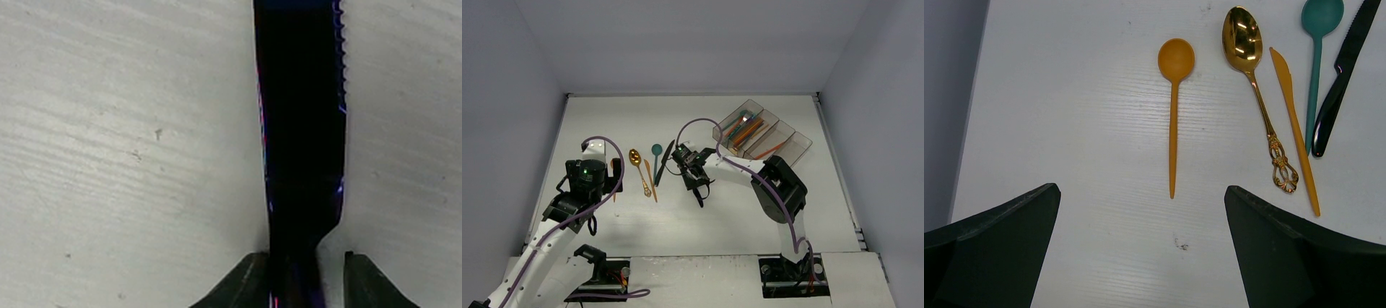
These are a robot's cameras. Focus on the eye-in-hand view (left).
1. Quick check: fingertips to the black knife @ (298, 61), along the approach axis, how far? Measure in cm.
2.1 cm.
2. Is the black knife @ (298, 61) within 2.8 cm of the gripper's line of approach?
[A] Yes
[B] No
B
